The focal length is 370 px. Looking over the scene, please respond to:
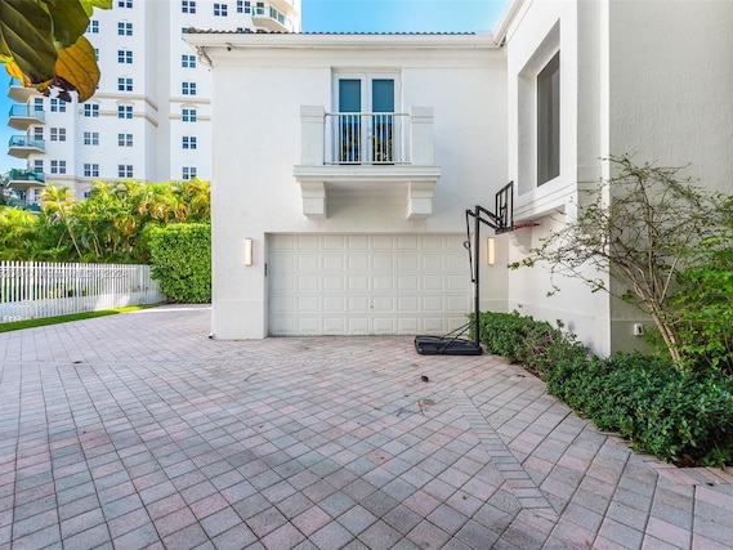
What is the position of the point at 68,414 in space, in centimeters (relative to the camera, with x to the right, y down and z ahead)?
(-321, 151, 407)

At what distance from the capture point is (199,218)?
16759 millimetres

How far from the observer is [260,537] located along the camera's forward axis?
229cm

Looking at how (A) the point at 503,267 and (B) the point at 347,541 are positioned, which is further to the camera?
(A) the point at 503,267

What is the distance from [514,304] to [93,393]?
6.99 meters

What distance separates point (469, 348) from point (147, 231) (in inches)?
552

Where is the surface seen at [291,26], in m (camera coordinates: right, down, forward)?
(-6.52, -22.01, 32.73)

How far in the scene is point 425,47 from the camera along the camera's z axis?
24.4ft

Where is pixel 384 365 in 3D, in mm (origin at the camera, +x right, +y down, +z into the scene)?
(300, 1416, 5780)

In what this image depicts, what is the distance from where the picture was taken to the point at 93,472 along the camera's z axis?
2975 mm

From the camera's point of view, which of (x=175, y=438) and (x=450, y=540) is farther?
(x=175, y=438)

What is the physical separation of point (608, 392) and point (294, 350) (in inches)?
191

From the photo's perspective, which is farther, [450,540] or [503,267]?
[503,267]

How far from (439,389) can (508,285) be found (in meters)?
3.77

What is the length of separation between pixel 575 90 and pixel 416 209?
3046 millimetres

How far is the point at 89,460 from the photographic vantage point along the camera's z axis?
10.3 ft

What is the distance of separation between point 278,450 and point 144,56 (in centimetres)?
3532

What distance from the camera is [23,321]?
9673mm

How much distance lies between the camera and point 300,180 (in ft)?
22.3

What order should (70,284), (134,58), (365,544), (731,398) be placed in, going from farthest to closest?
1. (134,58)
2. (70,284)
3. (731,398)
4. (365,544)

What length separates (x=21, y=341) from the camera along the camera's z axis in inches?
298

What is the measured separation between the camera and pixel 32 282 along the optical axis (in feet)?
33.2

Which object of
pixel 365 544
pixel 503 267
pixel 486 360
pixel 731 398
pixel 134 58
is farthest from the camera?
pixel 134 58
